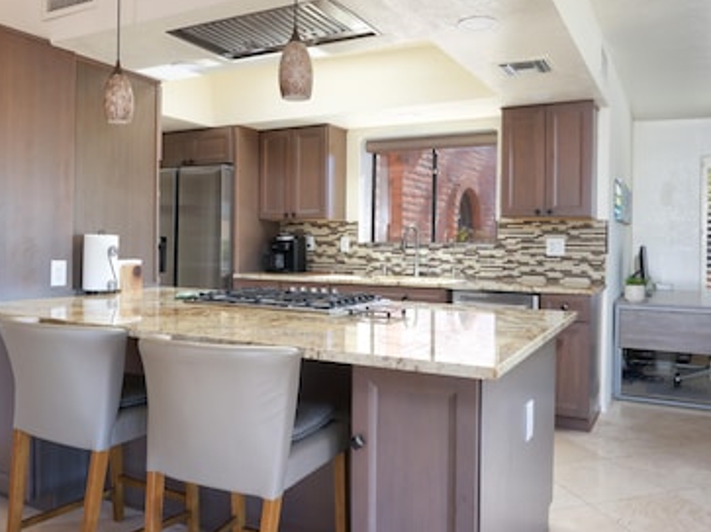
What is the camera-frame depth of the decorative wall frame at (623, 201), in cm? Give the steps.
Edge pixels: (622, 178), (622, 224)
True size parallel to the image plane: about 34.9 cm
Apparent size = 224 - 178 = 46 px
Focal length: about 610 px
Depth = focal length * true size / apparent size = 610 * 34.9 / 46 = 462.8 cm
